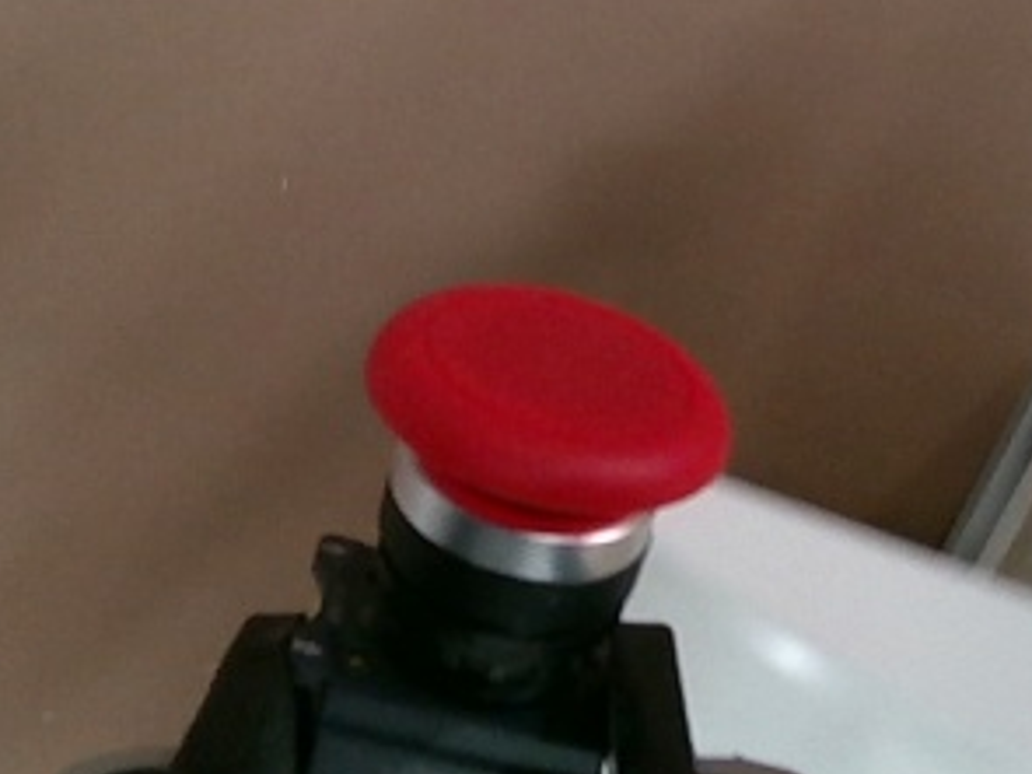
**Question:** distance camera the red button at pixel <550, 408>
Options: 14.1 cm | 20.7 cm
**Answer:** 14.1 cm

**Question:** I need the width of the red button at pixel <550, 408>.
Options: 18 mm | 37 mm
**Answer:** 37 mm

